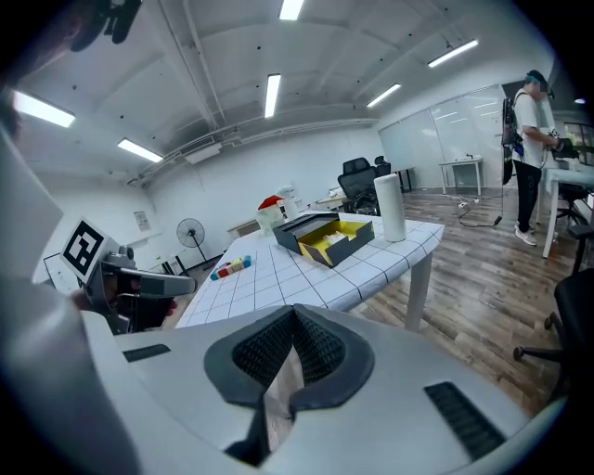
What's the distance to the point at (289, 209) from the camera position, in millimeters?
About 1031 mm from the camera.
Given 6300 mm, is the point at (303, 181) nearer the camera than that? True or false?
true
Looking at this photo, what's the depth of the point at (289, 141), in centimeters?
The point at (289, 141) sits about 379.9 cm away.
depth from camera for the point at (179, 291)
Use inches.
5.8 in from the camera.
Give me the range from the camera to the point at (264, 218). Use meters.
The depth is 0.904 m.
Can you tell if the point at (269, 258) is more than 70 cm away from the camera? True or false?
false
